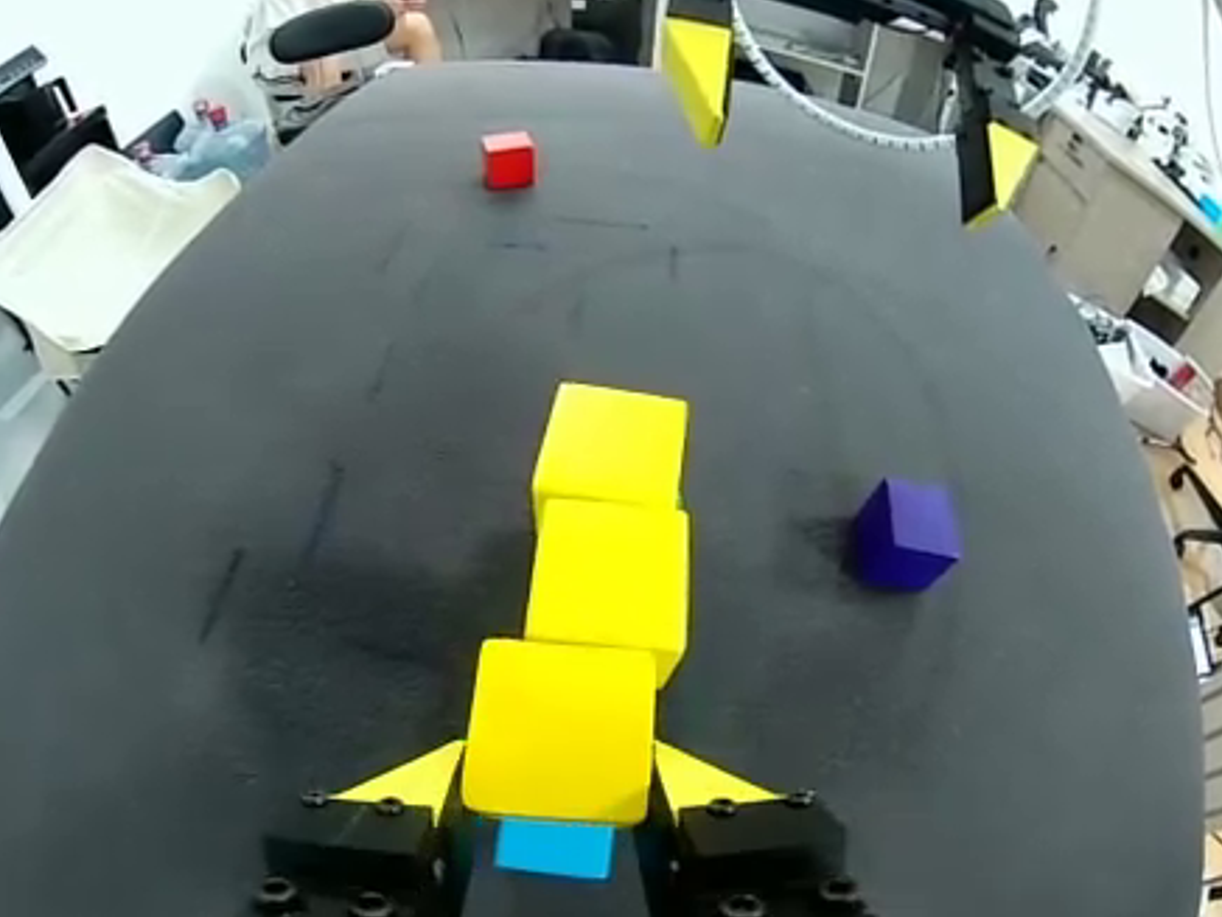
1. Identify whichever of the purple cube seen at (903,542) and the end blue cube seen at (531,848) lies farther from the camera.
The purple cube
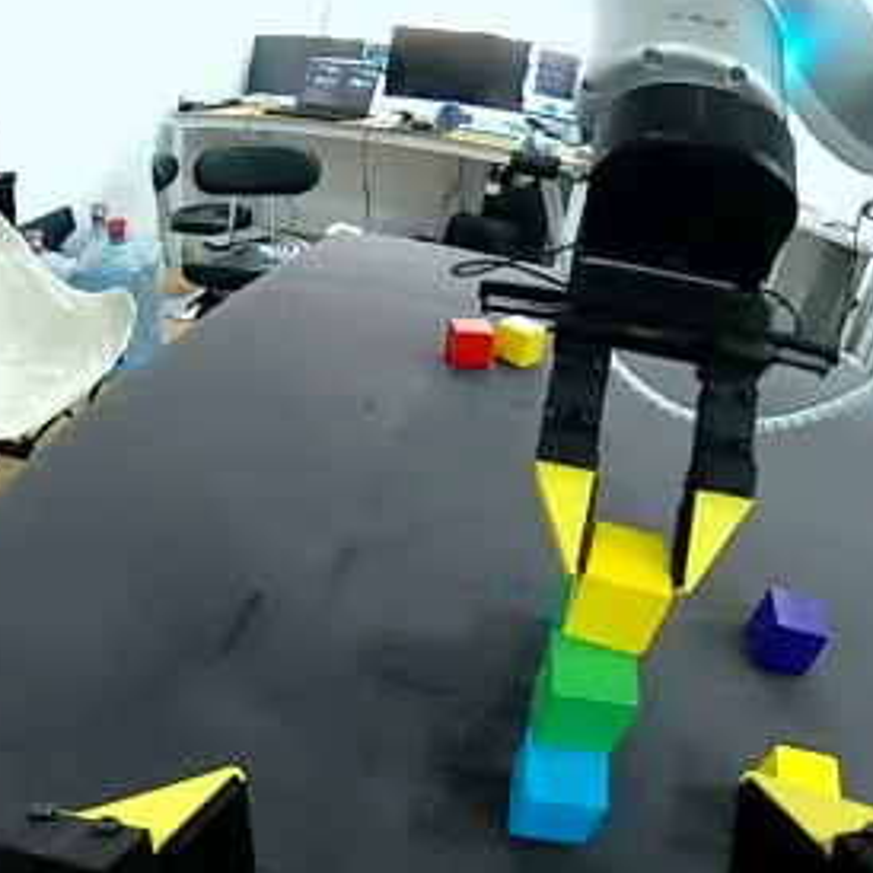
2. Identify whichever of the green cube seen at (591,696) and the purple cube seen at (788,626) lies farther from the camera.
The purple cube
